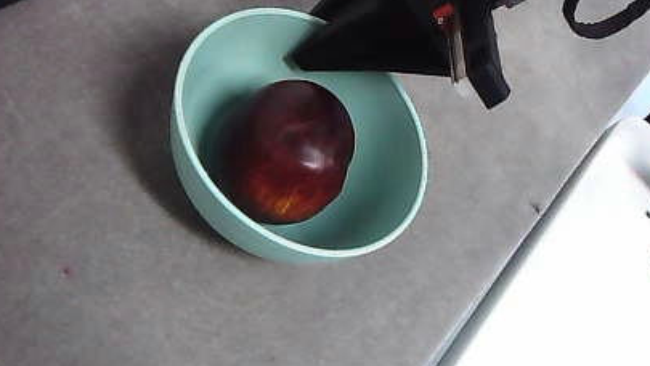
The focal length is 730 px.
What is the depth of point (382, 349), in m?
0.361
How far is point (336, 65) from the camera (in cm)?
35.0
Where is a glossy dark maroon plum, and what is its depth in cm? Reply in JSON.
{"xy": [291, 140], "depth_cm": 30.6}
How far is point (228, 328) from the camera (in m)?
0.324
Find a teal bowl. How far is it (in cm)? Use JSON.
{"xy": [239, 55], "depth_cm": 33.8}
